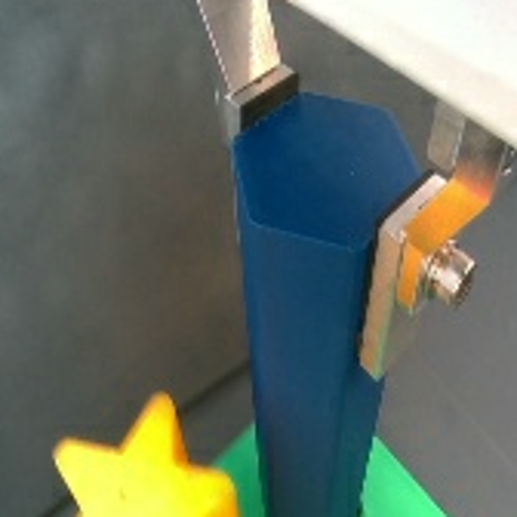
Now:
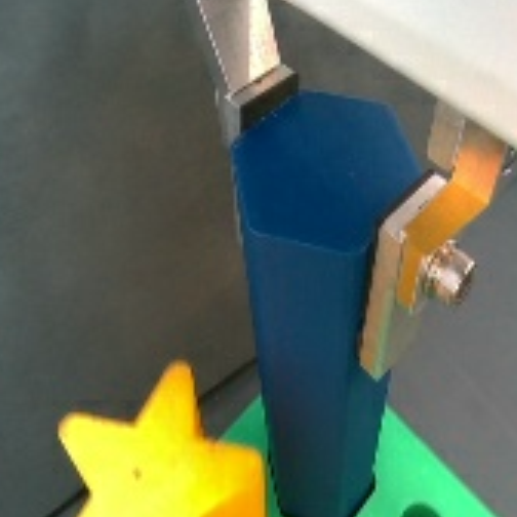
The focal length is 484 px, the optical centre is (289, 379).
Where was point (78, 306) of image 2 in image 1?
[73, 320]
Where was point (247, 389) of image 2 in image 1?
[233, 397]
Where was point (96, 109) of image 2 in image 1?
[90, 139]
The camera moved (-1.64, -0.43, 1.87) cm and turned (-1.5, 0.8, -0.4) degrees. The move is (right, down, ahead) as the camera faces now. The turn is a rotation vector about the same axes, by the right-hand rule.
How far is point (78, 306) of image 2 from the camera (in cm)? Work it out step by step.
Same point in image 1: (73, 320)
Lens distortion: small, but non-square pixels can throw off triangulation
Estimated depth ≈ 26.3 cm
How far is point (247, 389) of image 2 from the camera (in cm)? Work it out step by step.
Same point in image 1: (233, 397)
Lens distortion: small
Without the rotation = (233, 397) rotated by (1.5, -0.8, 0.4) degrees = (226, 384)
Disparity in x = 226 - 247 = -21 px
Pixels from centre = 226 - 289 = -63 px
Depth = (focal length × move right - pixels from centre × move ahead) / disparity = (484 × (-1.64) - (-63) × 1.87) / (-21) = (-793.76 - (-117.81)) / (-21) = -675.95 / (-21) = 32.2 cm
